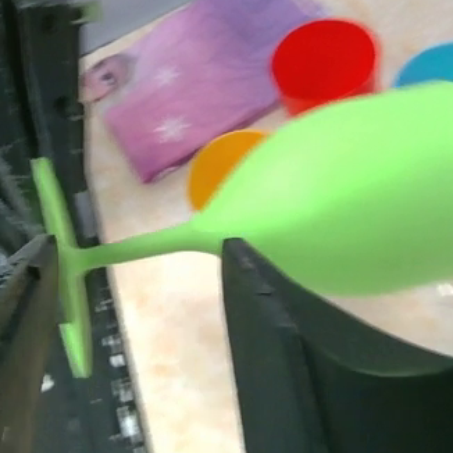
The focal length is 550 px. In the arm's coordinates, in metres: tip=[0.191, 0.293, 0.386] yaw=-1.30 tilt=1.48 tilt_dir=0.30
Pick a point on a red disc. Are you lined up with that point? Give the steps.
Red disc: at (325, 63)
Spot straight below the gripper: (306, 440)
Offset right in the image ≈ 0.075 m
Offset up in the image ≈ 0.269 m
Image right, in the arm's axes = (cos(yaw), sin(yaw)) = (cos(-1.30), sin(-1.30)) = (0.267, -0.964)
Image up, in the arm's axes = (-sin(yaw), cos(yaw)) = (0.964, 0.267)
Move = offset right × image right + offset up × image up = 0.075 × (0.267, -0.964) + 0.269 × (0.964, 0.267) = (0.279, 0.000) m
Goal = tip + move = (0.191, 0.293) + (0.279, 0.000) = (0.470, 0.293) m
Length of the move = √(0.279² + 0.000²) = 0.279 m
Lined up (within 0.02 m)? 0.279 ≥ 0.02, so no
